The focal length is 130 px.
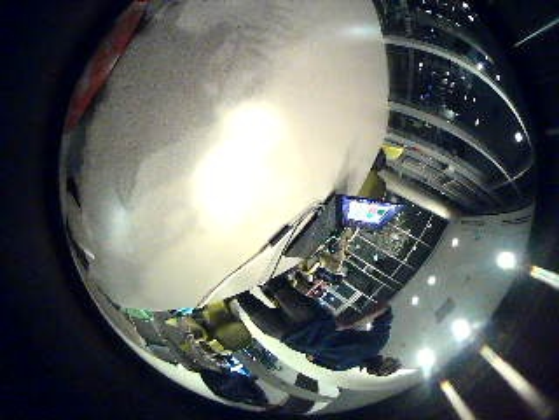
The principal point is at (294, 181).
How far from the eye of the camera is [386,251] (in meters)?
4.188

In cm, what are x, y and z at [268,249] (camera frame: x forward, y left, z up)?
(26.5, 6.4, -16.5)

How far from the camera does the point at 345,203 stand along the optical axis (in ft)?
1.455

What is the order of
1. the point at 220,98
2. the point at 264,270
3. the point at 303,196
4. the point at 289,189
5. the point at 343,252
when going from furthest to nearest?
the point at 343,252, the point at 264,270, the point at 303,196, the point at 289,189, the point at 220,98

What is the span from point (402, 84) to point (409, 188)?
3217 millimetres

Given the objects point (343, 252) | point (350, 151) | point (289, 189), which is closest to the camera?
point (289, 189)

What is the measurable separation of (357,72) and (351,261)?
6.757 meters

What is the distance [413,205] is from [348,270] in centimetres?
406.3

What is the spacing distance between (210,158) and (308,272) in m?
3.386

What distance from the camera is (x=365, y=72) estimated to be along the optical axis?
0.267 metres

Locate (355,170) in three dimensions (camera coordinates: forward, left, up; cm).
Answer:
(54.5, -25.4, 2.0)

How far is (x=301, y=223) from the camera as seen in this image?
1.169ft

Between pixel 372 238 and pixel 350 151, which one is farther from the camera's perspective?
pixel 372 238

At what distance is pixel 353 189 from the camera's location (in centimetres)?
70.6

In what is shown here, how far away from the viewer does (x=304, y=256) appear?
0.520 meters

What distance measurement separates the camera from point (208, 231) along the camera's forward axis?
5.76 inches

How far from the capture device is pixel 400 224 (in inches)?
167.93

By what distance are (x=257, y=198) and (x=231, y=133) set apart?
0.104 m

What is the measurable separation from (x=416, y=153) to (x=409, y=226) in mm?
3490

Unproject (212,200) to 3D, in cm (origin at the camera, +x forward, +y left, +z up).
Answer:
(13.6, 9.9, -2.9)

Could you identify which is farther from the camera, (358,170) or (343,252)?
(343,252)

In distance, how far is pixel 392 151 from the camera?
1.737 m

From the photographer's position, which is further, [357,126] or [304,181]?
[357,126]
